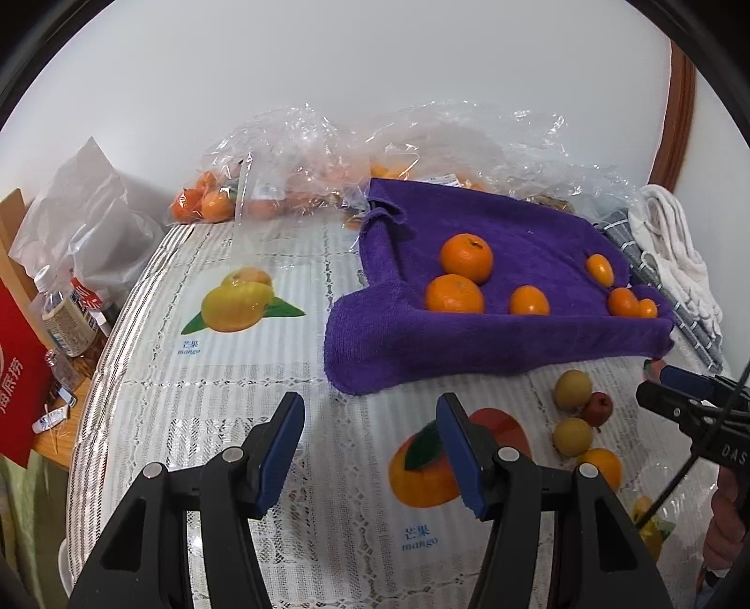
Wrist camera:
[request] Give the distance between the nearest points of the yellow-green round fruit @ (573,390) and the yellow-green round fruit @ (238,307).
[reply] Around 7.8 in.
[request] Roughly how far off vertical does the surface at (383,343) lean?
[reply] Around 26 deg.
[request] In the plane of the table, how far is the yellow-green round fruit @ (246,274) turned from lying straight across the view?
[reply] Around 5 deg.
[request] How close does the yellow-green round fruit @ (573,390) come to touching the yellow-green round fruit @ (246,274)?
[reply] Around 8.3 in.
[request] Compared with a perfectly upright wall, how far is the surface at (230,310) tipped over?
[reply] Around 89 deg.
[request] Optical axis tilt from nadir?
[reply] Around 46 deg.
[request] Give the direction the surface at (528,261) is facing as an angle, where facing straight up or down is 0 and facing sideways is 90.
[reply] Around 0 deg.
